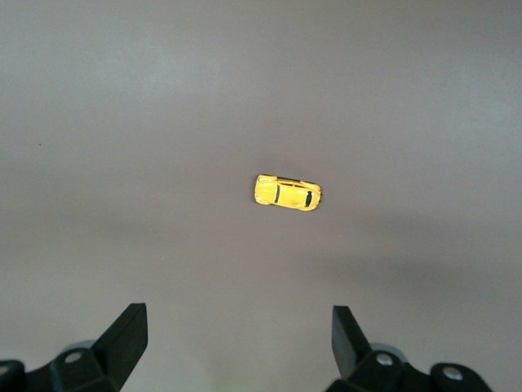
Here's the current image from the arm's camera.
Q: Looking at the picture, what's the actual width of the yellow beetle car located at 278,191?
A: About 4.5cm
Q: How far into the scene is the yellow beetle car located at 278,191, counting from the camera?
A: About 49.8cm
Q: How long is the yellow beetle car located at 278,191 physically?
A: About 10.5cm
